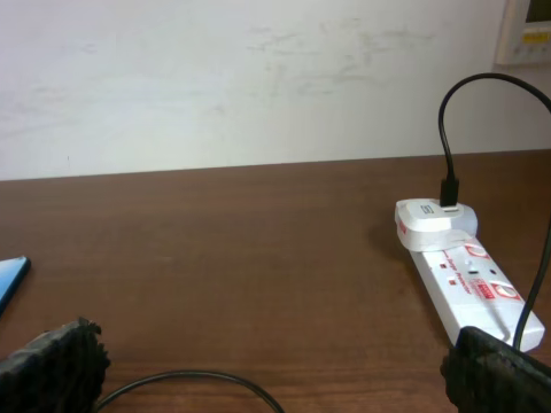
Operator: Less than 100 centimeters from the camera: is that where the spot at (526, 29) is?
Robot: yes
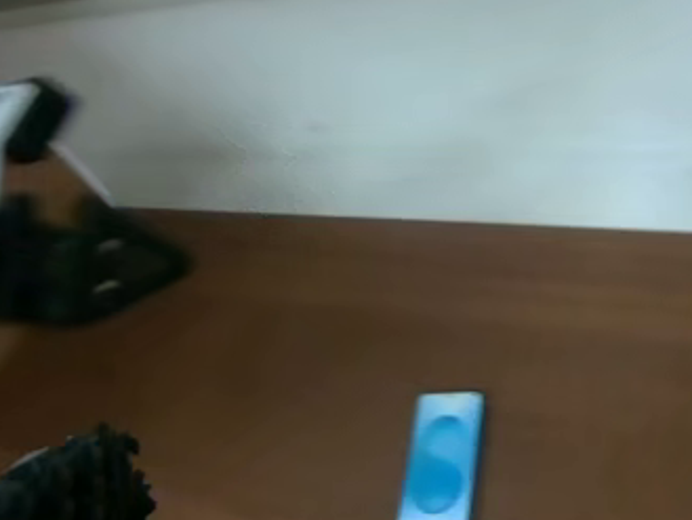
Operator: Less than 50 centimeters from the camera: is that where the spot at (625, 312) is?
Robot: no
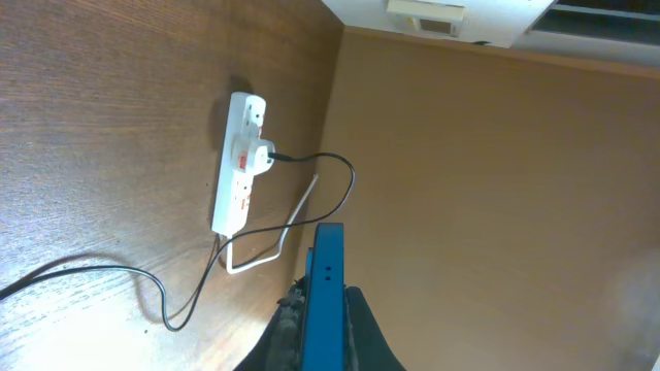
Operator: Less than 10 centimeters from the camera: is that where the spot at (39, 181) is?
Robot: no
